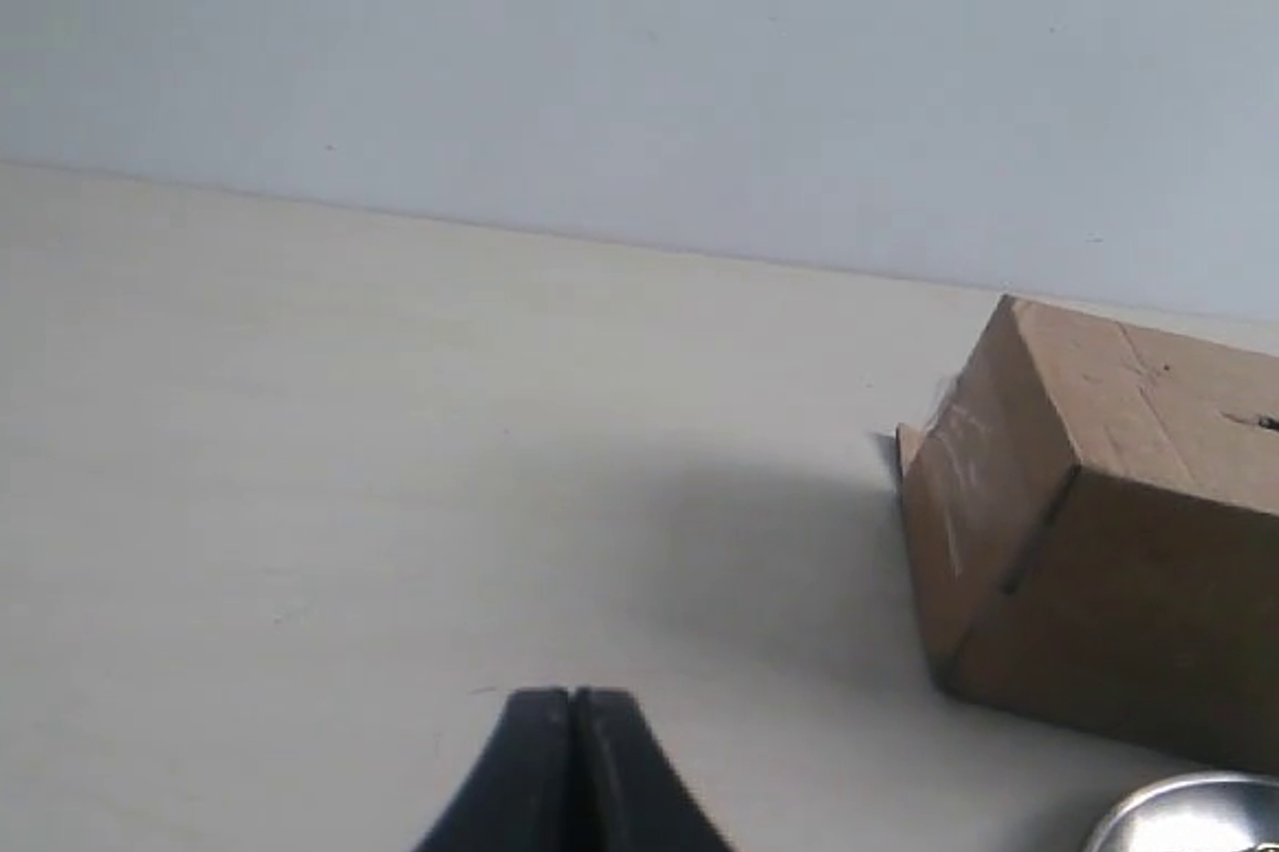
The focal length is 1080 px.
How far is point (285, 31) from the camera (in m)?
0.61
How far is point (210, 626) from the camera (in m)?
0.36
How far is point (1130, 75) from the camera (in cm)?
66.2
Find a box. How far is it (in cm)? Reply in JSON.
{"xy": [1090, 478], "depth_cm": 33.8}
